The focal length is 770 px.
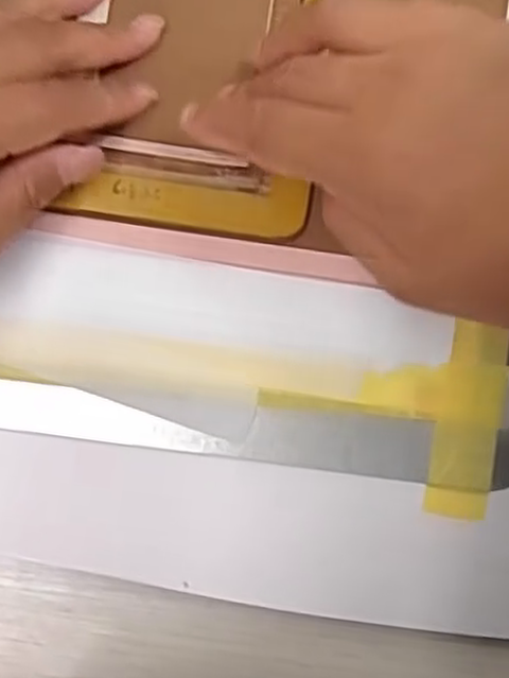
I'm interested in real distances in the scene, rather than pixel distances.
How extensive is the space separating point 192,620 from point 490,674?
0.12 m

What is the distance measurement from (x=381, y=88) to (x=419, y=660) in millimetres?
215

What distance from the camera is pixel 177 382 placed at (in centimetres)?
29.6

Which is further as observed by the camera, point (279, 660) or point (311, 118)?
point (279, 660)

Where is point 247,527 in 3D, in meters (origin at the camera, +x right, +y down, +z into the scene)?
(-0.003, 0.076, 0.295)

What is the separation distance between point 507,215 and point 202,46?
0.15 m

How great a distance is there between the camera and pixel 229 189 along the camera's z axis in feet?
0.99

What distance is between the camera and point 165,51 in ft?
1.01

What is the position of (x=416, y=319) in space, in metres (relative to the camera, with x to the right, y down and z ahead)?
(0.062, -0.005, 0.300)

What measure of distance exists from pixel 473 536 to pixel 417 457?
3.8cm

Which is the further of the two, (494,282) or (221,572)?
(221,572)

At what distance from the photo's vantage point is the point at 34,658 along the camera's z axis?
29.9cm

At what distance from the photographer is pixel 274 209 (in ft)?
0.98

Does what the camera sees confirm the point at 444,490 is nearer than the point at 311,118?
No

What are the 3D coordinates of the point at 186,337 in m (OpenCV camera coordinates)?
(-0.026, 0.001, 0.296)

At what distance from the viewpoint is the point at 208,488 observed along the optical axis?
29.8 centimetres

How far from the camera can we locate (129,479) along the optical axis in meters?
0.30

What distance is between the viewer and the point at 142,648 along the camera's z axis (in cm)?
29.9

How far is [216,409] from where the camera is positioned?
29.4 centimetres

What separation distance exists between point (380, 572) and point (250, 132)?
0.17 m

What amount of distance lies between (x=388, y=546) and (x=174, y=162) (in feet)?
0.56
